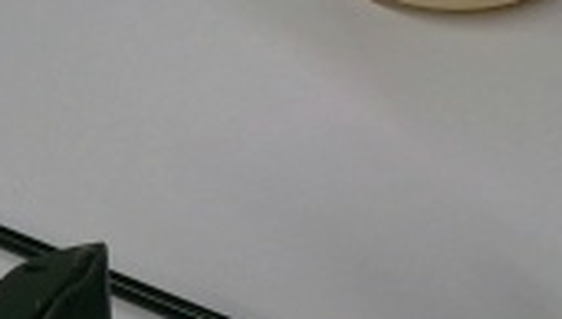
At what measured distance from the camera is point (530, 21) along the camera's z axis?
0.795ft

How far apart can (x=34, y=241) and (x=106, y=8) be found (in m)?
0.109

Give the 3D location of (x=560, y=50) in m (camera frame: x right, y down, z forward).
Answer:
(0.090, -0.035, 0.230)

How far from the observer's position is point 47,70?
0.249 m

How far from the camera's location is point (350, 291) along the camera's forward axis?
0.575 feet

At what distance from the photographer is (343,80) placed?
0.756 ft

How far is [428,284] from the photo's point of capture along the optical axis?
174 mm

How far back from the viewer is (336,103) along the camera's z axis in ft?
0.733

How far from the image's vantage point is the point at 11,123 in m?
0.233

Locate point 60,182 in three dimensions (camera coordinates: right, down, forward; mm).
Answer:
(-64, 7, 212)

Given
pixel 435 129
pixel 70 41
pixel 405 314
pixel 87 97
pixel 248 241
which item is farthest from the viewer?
pixel 70 41

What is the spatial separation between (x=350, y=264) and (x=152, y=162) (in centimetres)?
6.9

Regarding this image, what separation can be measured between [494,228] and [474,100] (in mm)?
50

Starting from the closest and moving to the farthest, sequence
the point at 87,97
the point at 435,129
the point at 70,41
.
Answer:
1. the point at 435,129
2. the point at 87,97
3. the point at 70,41

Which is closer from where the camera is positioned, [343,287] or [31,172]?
[343,287]

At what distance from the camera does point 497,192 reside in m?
0.192

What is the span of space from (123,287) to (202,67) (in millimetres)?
89

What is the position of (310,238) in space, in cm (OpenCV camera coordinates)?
(0.8, 2.1, 18.8)

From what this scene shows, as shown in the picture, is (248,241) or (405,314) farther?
(248,241)

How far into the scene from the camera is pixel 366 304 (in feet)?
0.565

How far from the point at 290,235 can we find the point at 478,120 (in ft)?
0.224

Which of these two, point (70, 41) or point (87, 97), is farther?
point (70, 41)

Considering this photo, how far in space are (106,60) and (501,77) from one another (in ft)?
0.429
